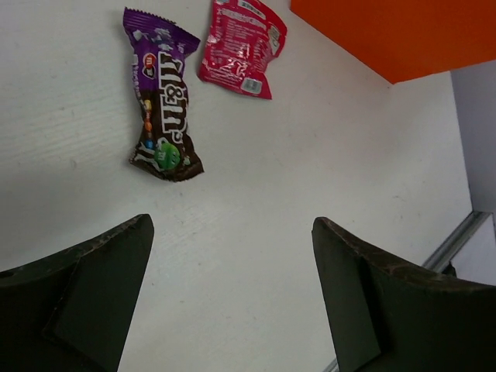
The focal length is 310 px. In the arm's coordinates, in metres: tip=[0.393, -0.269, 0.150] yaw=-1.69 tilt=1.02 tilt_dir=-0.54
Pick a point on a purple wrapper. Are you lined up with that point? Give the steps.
Purple wrapper: at (161, 97)
Where the gripper would land if lowered vertically: (151, 208)
Offset right in the image ≈ -0.002 m
Offset up in the image ≈ 0.087 m
Image right, in the arm's axes = (cos(yaw), sin(yaw)) = (cos(-1.69), sin(-1.69)) = (-0.119, -0.993)
Image up, in the arm's axes = (-sin(yaw), cos(yaw)) = (0.993, -0.119)
Move = offset right × image right + offset up × image up = -0.002 × (-0.119, -0.993) + 0.087 × (0.993, -0.119) = (0.087, -0.008) m
Goal = tip + move = (0.393, -0.269) + (0.087, -0.008) = (0.480, -0.277) m
Length of the move = √(0.087² + (-0.008)²) = 0.087 m
Lined up (within 0.02 m)? 0.087 ≥ 0.02, so no
